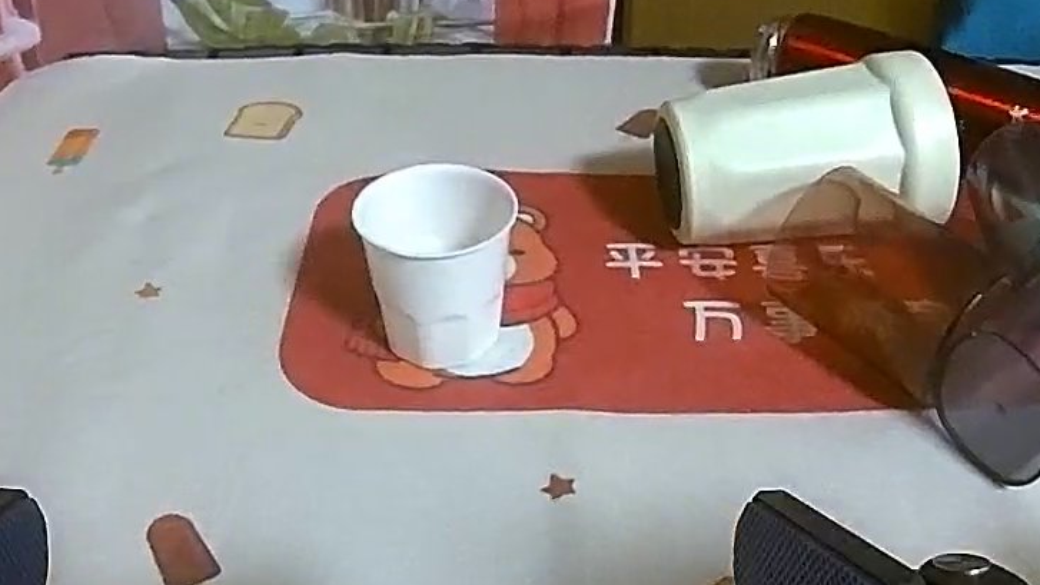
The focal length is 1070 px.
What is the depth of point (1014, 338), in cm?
33.9
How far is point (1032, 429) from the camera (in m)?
0.34
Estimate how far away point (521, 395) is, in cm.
42.3
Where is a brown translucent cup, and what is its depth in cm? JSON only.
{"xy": [881, 285], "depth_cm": 39.4}
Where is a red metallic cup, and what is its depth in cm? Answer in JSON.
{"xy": [1017, 102], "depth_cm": 48.9}
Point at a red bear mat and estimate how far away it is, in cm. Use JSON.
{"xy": [610, 369], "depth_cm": 43.1}
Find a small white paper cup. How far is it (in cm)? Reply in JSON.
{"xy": [439, 276], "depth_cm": 40.4}
